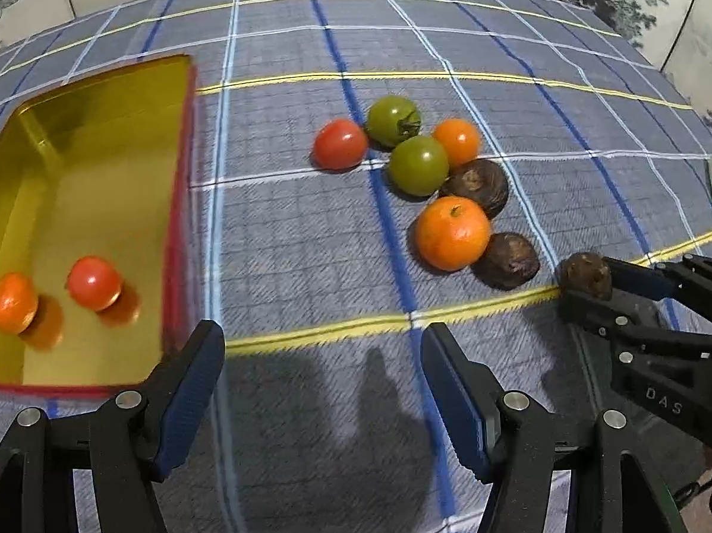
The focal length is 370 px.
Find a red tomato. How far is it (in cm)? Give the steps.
Location: (340, 144)
Opposite edges: (312, 145), (368, 145)
Size in pixels = 368 - 312 = 56 px
Actual size ~ 3.5 cm
Depth = focal length * actual size / size in pixels = 370 * 3.5 / 56 = 23.1 cm
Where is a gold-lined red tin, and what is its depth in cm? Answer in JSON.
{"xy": [94, 186], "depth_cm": 23.0}
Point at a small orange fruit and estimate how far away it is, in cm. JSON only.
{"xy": [13, 303], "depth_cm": 15.1}
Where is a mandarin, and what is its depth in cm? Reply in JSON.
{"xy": [453, 233], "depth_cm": 17.5}
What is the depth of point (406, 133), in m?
0.228
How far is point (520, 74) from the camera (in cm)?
31.9
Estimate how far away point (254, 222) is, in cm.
21.4
